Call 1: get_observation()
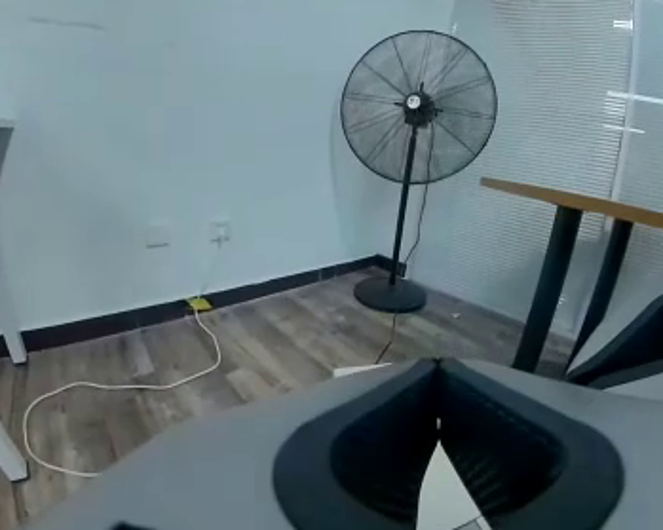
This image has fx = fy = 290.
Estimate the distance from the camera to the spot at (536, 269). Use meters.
1.31 meters, roughly.
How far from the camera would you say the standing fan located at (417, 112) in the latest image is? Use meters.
Somewhere near 1.28 meters.
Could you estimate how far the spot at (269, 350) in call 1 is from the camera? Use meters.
Somewhere near 1.21 meters.
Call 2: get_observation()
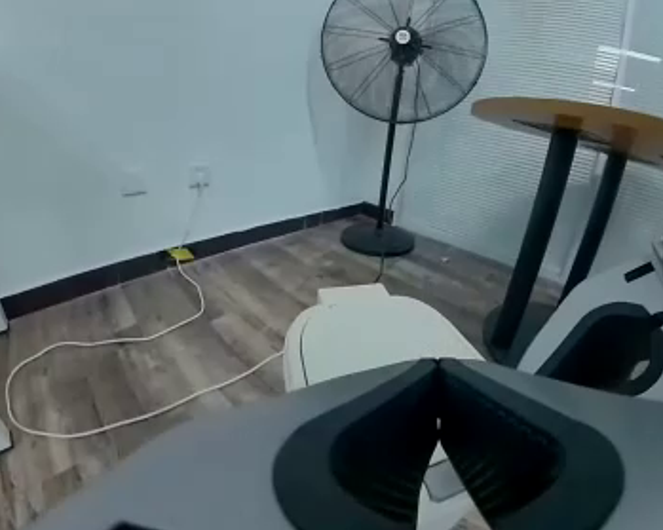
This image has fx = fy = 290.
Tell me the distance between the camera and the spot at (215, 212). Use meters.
Around 1.38 meters.
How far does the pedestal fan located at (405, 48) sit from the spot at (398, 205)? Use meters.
I'd say 1.02 meters.
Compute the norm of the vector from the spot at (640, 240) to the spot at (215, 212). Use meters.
Approximately 2.10 meters.
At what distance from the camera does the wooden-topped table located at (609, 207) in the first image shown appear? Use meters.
Approximately 0.31 meters.
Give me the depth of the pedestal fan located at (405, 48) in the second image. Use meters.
Its depth is about 1.12 meters.
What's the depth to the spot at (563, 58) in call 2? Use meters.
Around 0.88 meters.
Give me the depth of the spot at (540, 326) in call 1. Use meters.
Depth: 0.73 meters.
